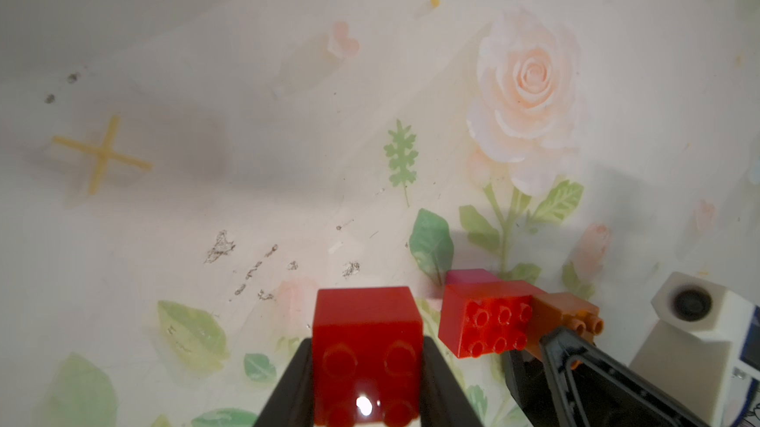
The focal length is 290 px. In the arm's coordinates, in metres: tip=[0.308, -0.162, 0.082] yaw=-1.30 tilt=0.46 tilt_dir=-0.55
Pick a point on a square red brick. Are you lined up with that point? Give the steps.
Square red brick: at (366, 317)
Spot straight below the gripper: (370, 355)
Error right in the image ≈ -0.005 m
Error up in the image ≈ 0.020 m
Image right, in the arm's axes = (cos(yaw), sin(yaw)) = (cos(-1.30), sin(-1.30)) = (0.267, -0.964)
Image up, in the arm's axes = (-sin(yaw), cos(yaw)) = (0.964, 0.267)
Move = error right × image right + error up × image up = -0.005 × (0.267, -0.964) + 0.020 × (0.964, 0.267) = (0.018, 0.010) m
New position = tip + move = (0.308, -0.162) + (0.018, 0.010) = (0.326, -0.152) m
Length of the move = √(0.018² + 0.010²) = 0.021 m
Lined up (within 0.02 m)? 0.021 ≥ 0.02, so no
